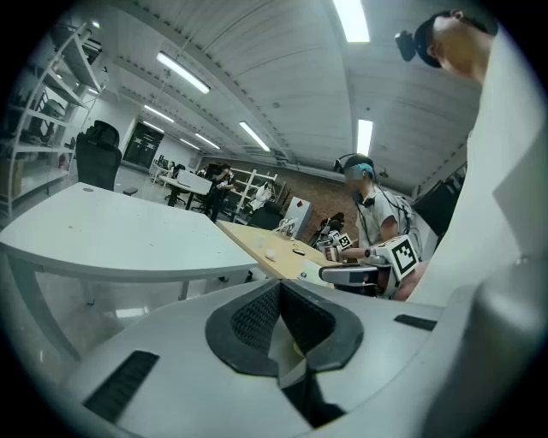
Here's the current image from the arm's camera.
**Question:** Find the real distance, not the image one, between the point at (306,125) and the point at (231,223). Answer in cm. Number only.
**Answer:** 265

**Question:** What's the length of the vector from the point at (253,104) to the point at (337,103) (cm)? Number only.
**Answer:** 171

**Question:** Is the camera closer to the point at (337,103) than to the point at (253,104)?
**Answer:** Yes

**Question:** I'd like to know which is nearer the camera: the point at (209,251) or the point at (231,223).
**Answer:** point at (209,251)

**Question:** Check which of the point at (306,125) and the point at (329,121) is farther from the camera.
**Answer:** point at (306,125)

